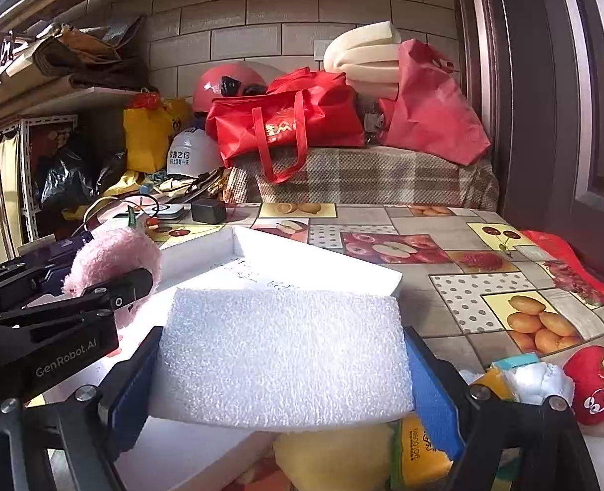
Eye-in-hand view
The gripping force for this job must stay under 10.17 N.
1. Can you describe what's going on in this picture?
A gripper holds a white foam block above a cluttered table covered with a fruit-print cloth, with bags and helmets piled up behind it.
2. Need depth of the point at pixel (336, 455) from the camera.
5.1 inches
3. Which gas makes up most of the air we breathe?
Nitrogen
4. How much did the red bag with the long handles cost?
The photo can't tell us what the red bag cost.
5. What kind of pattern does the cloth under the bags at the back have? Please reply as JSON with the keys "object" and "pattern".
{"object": "cloth under the bags", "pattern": "plaid"}
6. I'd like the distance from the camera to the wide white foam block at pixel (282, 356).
3.9 inches
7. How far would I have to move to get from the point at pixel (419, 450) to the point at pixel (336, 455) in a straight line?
1.7 inches
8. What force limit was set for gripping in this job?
The gripping force must stay under 10.17 N.
